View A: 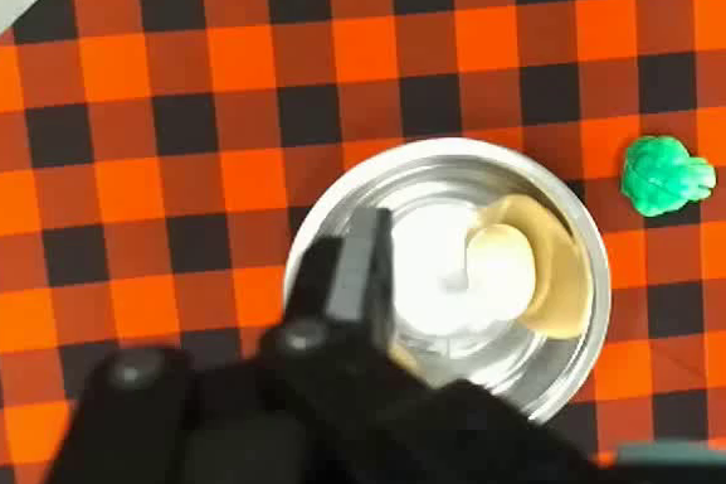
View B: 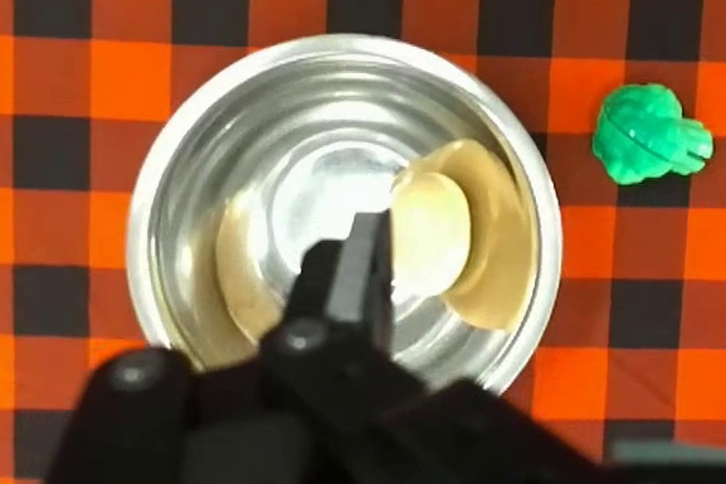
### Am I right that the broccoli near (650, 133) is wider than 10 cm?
No.

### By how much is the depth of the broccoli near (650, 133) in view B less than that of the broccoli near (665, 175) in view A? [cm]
14.6

